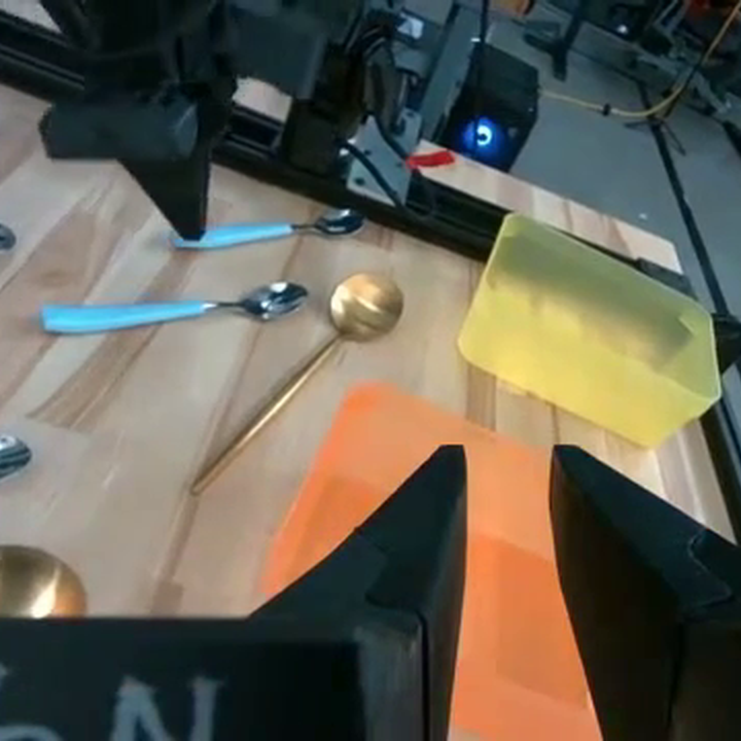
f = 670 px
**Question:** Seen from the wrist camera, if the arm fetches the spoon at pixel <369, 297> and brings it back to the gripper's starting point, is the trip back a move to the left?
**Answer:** no

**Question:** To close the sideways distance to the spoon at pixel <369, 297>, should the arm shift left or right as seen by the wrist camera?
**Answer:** left

